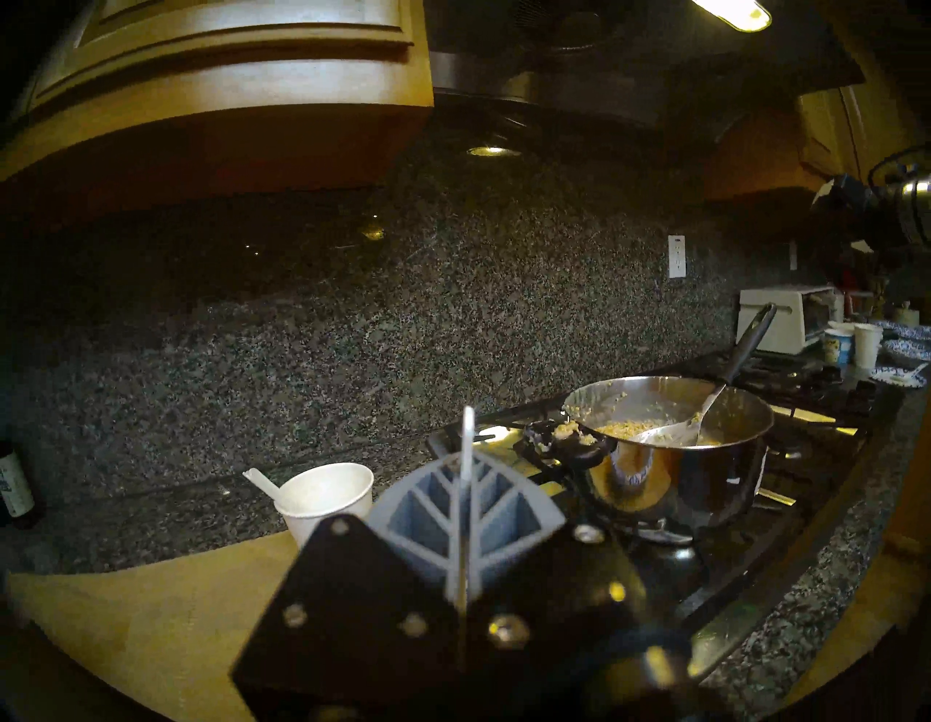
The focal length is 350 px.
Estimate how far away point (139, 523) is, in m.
0.42
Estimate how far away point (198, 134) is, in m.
0.29
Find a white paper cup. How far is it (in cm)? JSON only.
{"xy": [328, 490], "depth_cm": 33.8}
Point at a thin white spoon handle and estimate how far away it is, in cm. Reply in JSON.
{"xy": [253, 475], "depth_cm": 27.6}
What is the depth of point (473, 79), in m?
0.56
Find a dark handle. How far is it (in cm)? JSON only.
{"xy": [761, 322], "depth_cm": 36.9}
